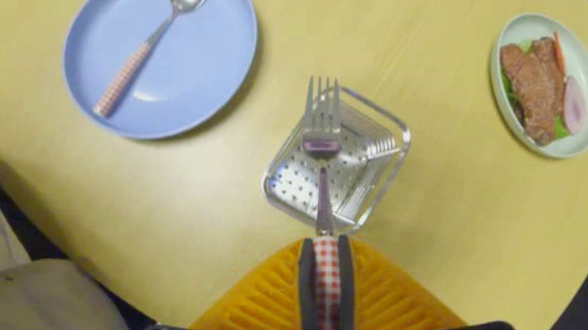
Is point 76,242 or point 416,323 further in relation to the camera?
point 76,242

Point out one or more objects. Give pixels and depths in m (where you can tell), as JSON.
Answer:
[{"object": "blue plate", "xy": [218, 73], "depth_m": 0.315}, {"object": "fork", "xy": [323, 136]}, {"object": "spoon", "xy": [154, 40], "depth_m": 0.313}, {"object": "yellow table", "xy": [470, 211], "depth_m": 0.331}, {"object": "wire cutlery holder", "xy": [376, 163]}]

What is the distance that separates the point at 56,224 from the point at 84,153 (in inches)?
4.03

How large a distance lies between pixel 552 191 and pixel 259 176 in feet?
1.120

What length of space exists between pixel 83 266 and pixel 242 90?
285 mm

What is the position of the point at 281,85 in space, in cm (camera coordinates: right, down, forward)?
(-1.3, -8.9, 32.9)

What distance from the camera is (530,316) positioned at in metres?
0.325

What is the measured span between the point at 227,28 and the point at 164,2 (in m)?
0.084

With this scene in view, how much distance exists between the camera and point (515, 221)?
0.332 metres

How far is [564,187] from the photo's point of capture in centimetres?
33.5

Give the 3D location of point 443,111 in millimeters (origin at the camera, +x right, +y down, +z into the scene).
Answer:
(156, -61, 336)

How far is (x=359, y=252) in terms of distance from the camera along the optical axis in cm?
13.2

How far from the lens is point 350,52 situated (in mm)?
334

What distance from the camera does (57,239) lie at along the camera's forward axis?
31.8cm

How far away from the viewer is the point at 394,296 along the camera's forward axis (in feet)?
0.333

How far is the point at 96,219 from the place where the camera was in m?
0.320

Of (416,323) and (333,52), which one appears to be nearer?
(416,323)
